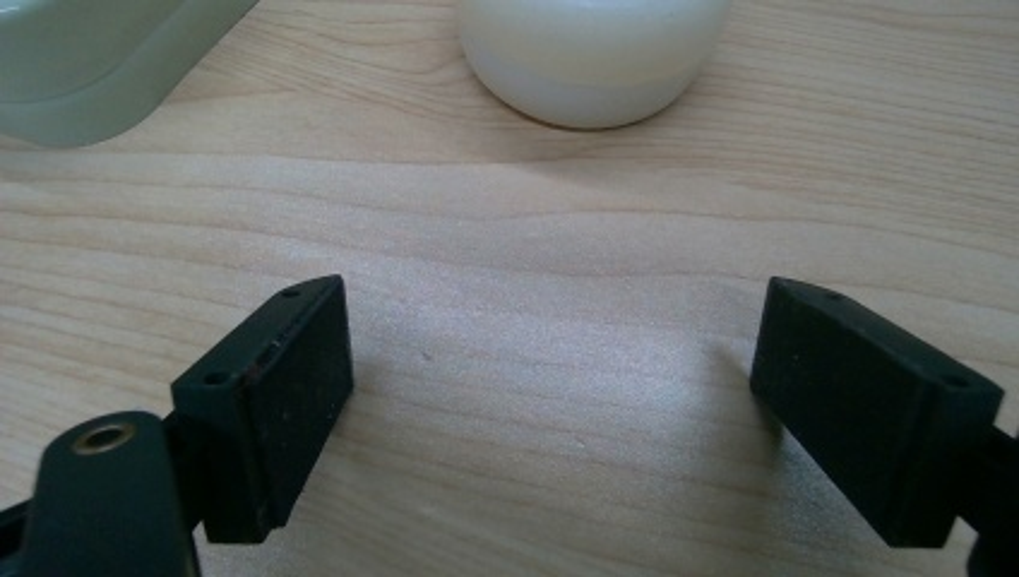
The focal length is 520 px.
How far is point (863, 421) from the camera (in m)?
0.07
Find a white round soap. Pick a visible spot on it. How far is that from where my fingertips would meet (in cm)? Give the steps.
Where the fingertips would meet: at (550, 318), depth: about 11.2 cm
White round soap: at (590, 63), depth: about 11.0 cm
Forward = object depth - fingertip depth = 11.0 - 11.2 = -0.2 cm
Right of the fingertips: about 0.8 cm
Down from the fingertips: about -5.4 cm
Straight-line distance = sqrt(forward^2 + right^2 + down^2) = sqrt((-0.2)^2 + 0.8^2 + (-5.4)^2) = 5.5 cm
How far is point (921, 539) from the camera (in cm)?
6.3
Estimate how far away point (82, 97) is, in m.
0.12
